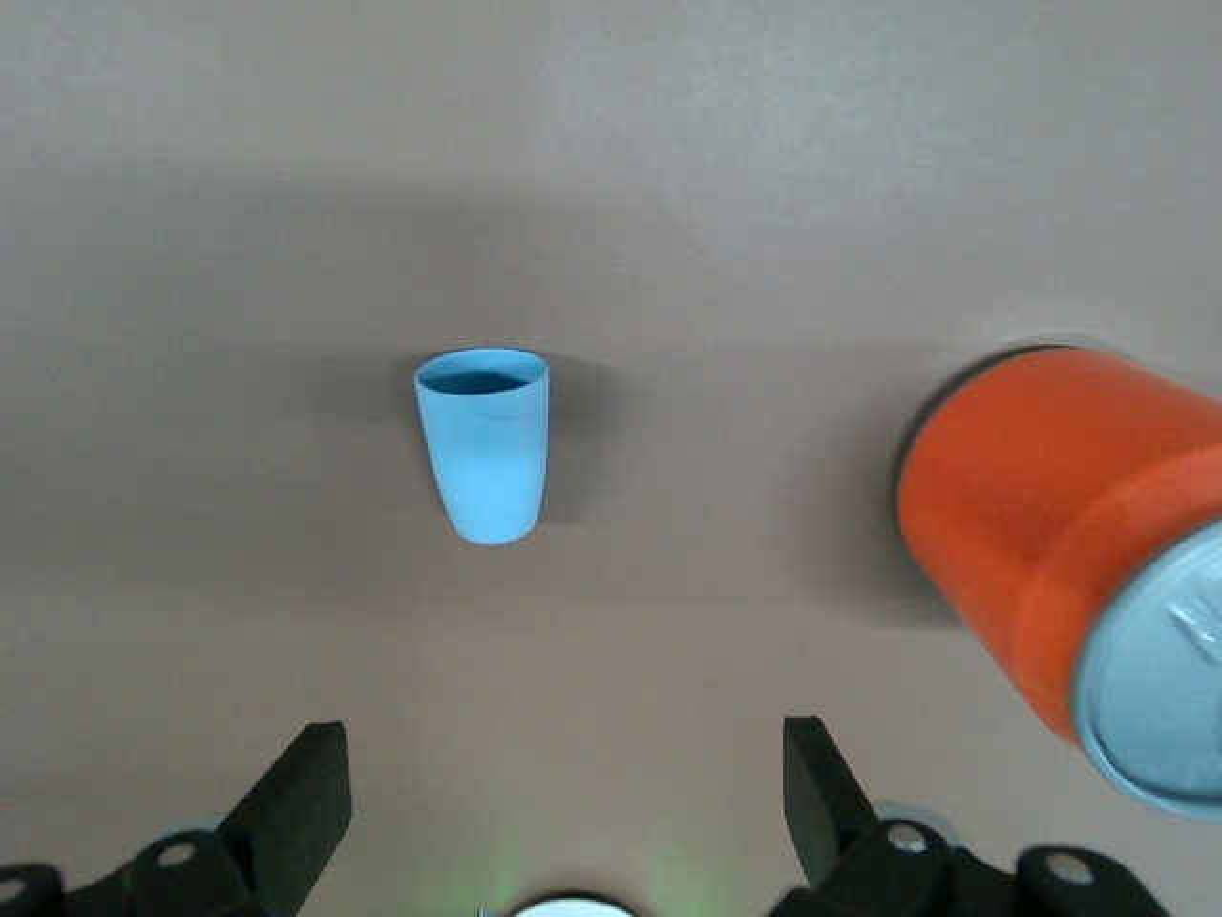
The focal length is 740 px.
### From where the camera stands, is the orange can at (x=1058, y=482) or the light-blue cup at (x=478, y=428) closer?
orange can

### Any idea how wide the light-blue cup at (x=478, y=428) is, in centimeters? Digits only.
6.8

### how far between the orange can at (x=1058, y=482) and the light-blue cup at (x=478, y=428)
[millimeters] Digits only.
294

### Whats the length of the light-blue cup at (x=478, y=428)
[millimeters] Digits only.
120

